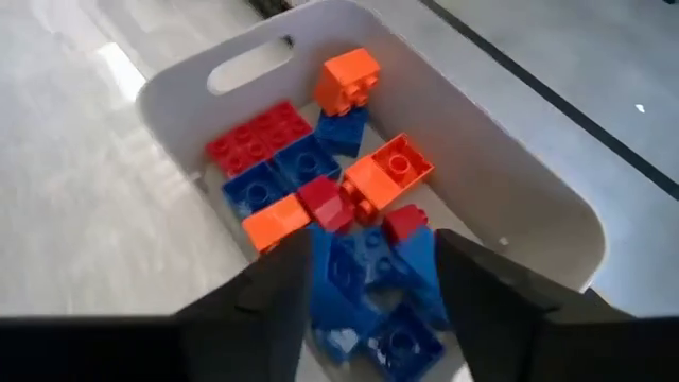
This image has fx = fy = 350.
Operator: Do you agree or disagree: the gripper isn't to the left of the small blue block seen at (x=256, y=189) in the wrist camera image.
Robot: Agree.
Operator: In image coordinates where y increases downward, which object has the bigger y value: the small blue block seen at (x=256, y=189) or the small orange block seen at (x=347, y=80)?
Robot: The small blue block.
